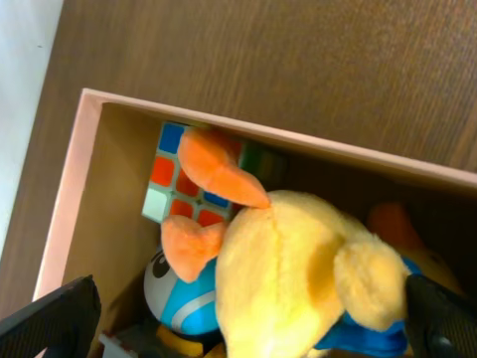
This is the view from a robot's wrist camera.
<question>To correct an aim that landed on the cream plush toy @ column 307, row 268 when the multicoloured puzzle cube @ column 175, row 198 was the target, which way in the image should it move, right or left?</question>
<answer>left</answer>
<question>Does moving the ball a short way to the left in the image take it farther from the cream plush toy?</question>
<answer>yes</answer>
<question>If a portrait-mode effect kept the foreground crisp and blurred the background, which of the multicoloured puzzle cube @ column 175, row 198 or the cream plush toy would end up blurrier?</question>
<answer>the multicoloured puzzle cube</answer>
